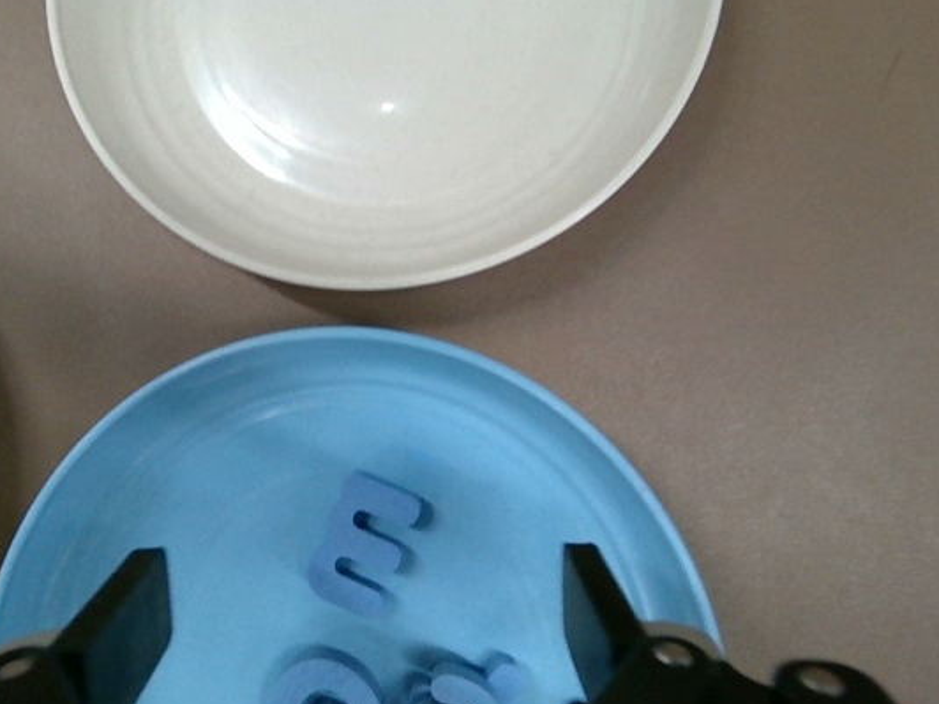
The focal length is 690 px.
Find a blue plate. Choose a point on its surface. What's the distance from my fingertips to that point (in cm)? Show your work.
Where the fingertips would meet: pixel (366, 556), depth ~ 16.4 cm
Blue plate: pixel (221, 464), depth ~ 20.3 cm
Forward = object depth - fingertip depth = 20.3 - 16.4 = 3.9 cm
Right of the fingertips ~ -4.6 cm
Down from the fingertips ~ -1.3 cm
Distance = sqrt(forward**2 + right**2 + down**2) = sqrt(3.9**2 + (-4.6)**2 + (-1.3)**2) = 6.2 cm
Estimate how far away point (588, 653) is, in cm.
12.5
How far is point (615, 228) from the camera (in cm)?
20.9
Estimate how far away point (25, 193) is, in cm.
22.6
